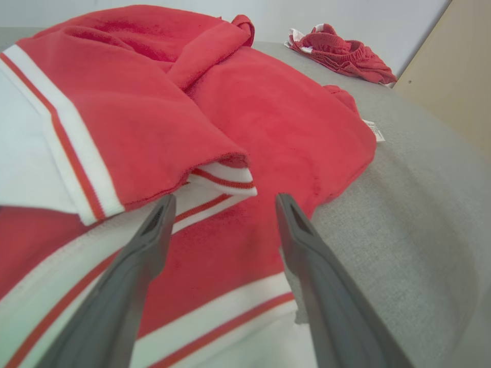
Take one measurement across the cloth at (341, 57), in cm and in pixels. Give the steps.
Actual size ~ 5.9 cm
Edge pixels: (335, 71), (351, 40)
Size in pixels = sqrt((351 - 335)**2 + (71 - 40)**2) = 35 px
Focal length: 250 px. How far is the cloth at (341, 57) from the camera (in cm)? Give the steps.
Depth = focal length * actual size / size in pixels = 250 * 5.9 / 35 = 42.1 cm
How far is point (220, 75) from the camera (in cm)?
20.5
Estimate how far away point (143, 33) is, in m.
0.23
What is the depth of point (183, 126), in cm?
12.5
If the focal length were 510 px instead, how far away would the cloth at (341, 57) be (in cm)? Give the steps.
Depth = focal length * actual size / size in pixels = 510 * 5.9 / 35 = 86.0 cm
